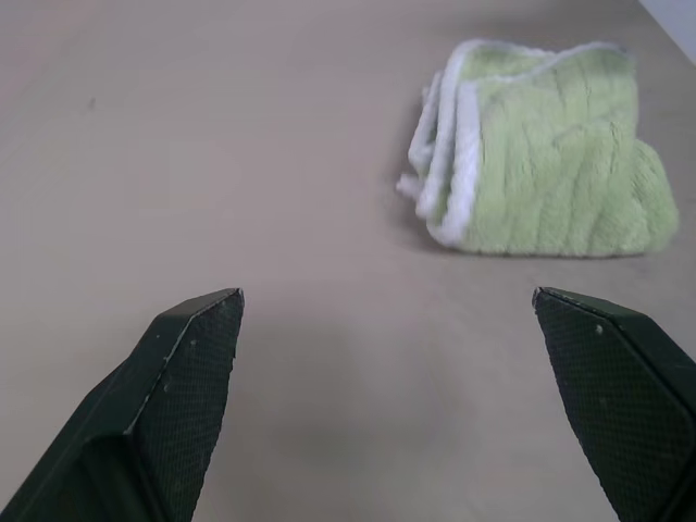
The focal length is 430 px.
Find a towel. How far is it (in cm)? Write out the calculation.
Position in the image: (544, 151)
Edges: (410, 145), (655, 151)
Apparent size = √((655 - 410)² + (151 - 145)²) = 245 px
Real size ≈ 11.8 cm
Distance from the camera = focal length × real size / apparent size = 430 × 11.8 / 245 = 20.7 cm
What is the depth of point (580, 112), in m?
0.202
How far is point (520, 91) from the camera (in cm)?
21.3
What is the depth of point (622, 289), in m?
0.189
